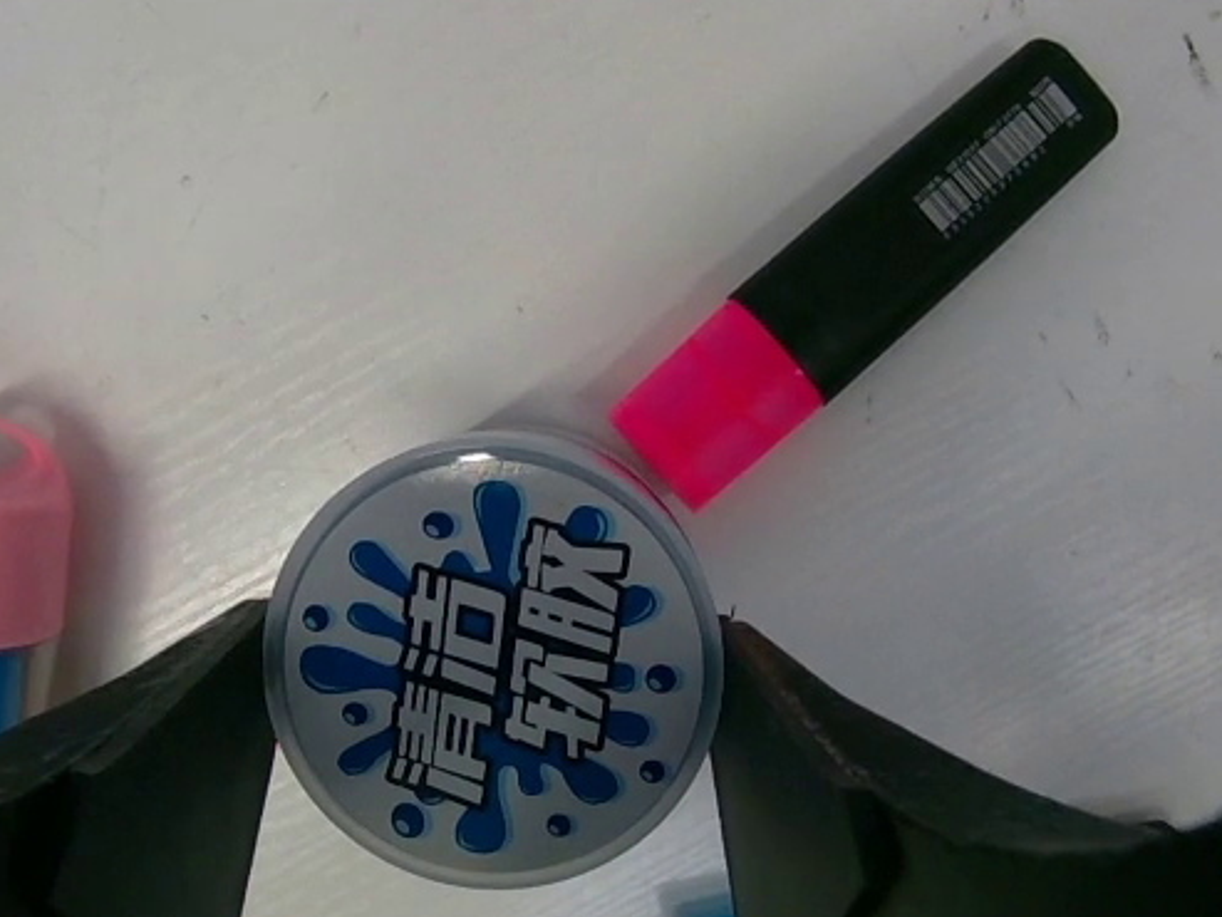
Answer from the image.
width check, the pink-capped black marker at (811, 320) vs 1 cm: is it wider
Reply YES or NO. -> YES
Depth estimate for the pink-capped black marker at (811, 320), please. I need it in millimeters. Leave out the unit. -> 175
